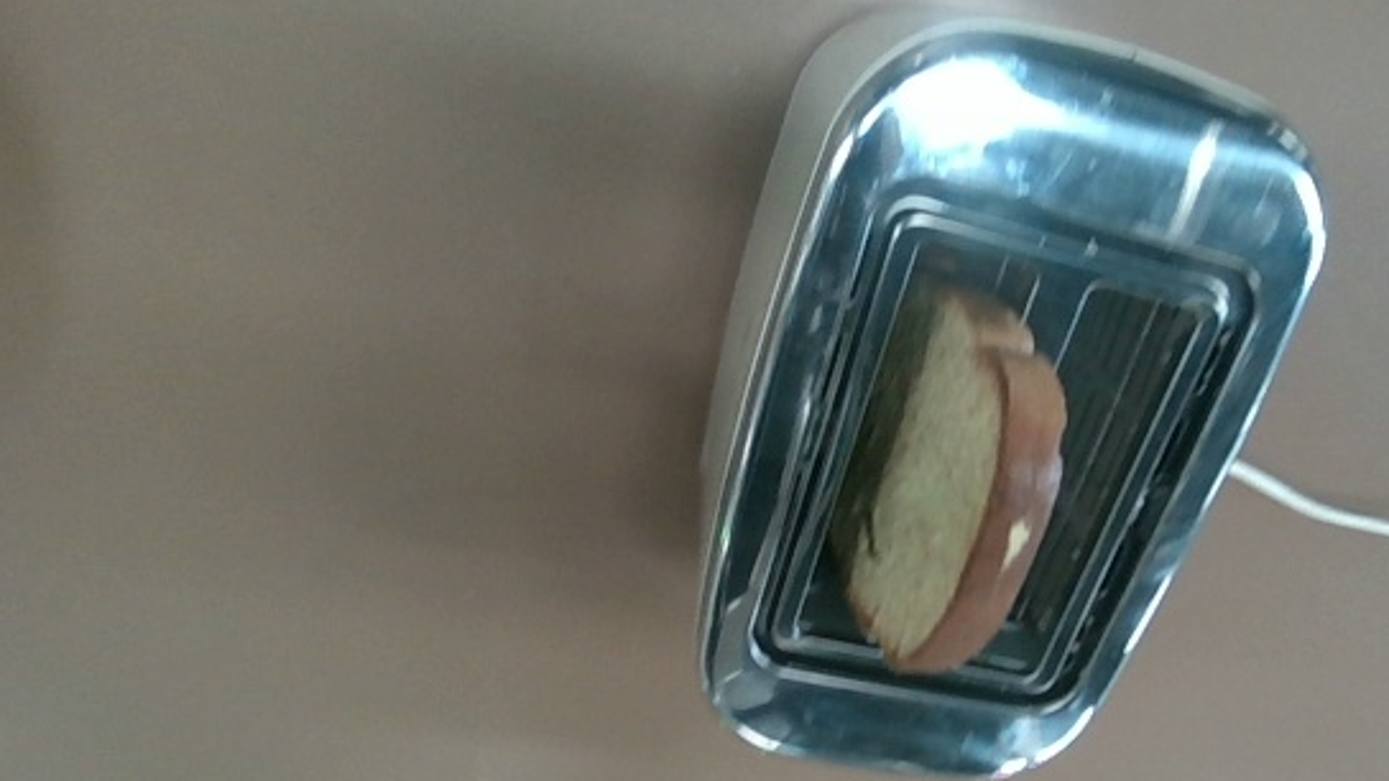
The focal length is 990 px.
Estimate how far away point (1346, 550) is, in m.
0.551
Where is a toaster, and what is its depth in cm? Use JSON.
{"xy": [1101, 187], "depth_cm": 27.0}
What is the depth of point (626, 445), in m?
0.494
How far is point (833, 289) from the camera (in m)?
0.281
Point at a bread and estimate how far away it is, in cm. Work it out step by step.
Position in the image: (948, 493)
Opposite edges: (892, 666), (1007, 309)
Size in pixels = √((1007 − 892)² + (666 − 309)²) = 375 px
Actual size ≈ 10.8 cm
Distance from the camera = focal length × actual size ÷ size in pixels = 990 × 10.8 ÷ 375 = 28.5 cm
